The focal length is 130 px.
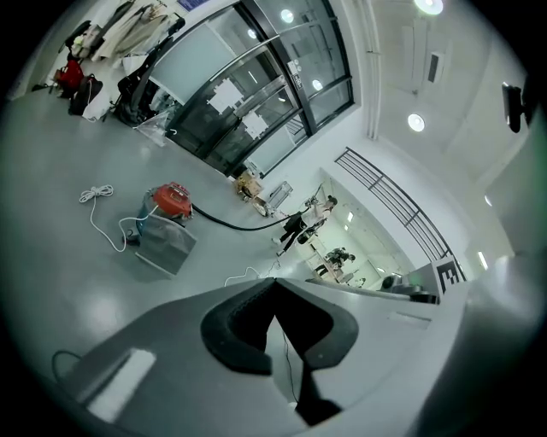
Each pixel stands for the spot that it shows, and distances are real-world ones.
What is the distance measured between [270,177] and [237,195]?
1273mm

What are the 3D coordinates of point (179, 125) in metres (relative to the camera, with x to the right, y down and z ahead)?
(-1.701, -1.625, 1.678)

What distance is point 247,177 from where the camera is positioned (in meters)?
3.039

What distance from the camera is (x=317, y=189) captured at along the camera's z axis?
5.422 metres

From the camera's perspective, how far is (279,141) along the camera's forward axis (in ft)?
10.333

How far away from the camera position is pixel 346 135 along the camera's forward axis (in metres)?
3.769

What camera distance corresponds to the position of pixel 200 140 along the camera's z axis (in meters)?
2.109

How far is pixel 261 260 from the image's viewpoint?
6.015 feet

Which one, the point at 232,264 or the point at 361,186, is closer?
the point at 232,264

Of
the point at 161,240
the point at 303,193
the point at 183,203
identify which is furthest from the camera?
the point at 303,193

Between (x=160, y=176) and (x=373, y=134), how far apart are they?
630.2 cm

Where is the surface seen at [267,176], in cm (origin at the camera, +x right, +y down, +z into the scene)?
(-28.8, -120.6, 369.5)

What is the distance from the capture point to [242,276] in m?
1.263

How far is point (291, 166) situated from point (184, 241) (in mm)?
3574

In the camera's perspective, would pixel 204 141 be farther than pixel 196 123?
Yes

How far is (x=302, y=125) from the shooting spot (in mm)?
3238

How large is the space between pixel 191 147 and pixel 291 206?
4.036 m

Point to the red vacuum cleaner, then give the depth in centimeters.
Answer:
(172, 199), 58.1 centimeters
